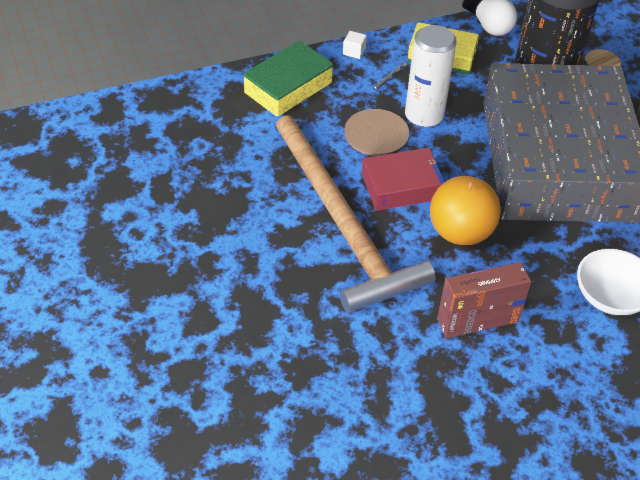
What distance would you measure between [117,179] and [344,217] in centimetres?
29.5

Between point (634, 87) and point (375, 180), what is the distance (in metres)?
0.434

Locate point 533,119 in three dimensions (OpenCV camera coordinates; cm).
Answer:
(26.7, -15.1, 127.7)

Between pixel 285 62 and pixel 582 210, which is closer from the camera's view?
pixel 582 210

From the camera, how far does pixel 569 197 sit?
1231mm

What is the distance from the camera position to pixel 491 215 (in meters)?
1.188

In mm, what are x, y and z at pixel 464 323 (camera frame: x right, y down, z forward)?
(160, 92, 1131)

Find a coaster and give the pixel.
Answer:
(376, 132)

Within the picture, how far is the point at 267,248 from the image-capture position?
4.008 ft

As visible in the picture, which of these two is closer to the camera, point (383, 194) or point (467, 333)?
point (467, 333)

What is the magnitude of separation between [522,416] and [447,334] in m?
0.122

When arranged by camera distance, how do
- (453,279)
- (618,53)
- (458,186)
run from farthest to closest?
(618,53)
(458,186)
(453,279)

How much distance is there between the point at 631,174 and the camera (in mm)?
1221

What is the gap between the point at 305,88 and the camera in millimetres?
1376

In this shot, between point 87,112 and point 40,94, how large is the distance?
57.92 inches

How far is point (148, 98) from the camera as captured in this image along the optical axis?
1.385 meters

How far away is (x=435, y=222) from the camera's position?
47.51 inches

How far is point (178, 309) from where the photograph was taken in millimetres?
1160
